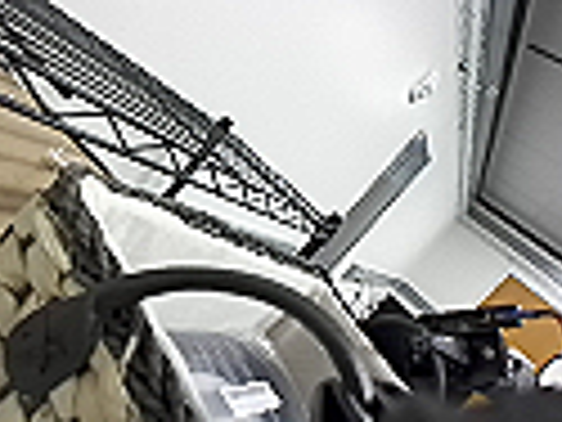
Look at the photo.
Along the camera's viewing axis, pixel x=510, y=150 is 2.834m out.
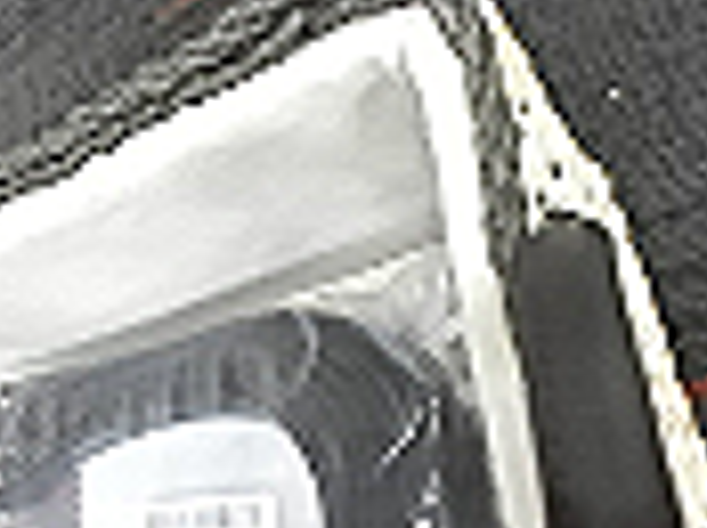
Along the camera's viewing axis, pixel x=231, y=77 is 0.177m out.
